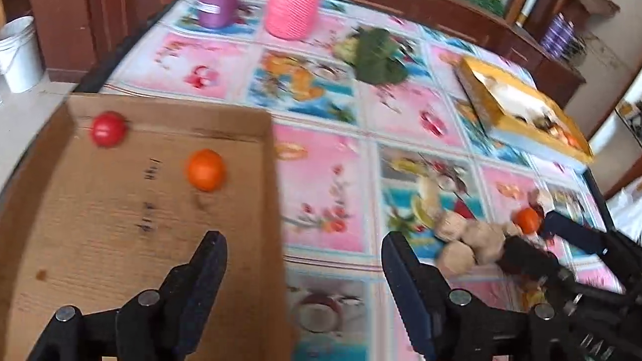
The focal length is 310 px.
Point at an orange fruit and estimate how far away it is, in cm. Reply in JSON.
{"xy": [205, 167], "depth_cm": 22.1}
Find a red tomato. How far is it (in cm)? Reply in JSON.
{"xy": [108, 127], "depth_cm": 22.6}
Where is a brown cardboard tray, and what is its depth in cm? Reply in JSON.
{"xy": [70, 239], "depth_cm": 17.3}
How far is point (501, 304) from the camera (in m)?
0.218
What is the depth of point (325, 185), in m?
0.271
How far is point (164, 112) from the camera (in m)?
0.249
